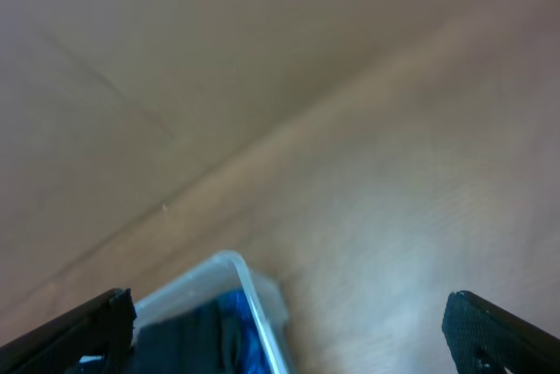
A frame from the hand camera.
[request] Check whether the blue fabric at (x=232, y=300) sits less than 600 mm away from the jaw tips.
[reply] yes
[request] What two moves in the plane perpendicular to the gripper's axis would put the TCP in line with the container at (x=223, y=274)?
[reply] The in-plane displacement from the gripper axis to the container at (x=223, y=274) amounts to 9 cm left and 22 cm down.
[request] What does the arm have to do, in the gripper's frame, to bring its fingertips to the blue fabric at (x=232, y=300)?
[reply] Shift 7 cm left, 24 cm down and 26 cm forward.
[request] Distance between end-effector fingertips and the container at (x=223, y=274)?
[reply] Around 37 cm, I'd say.
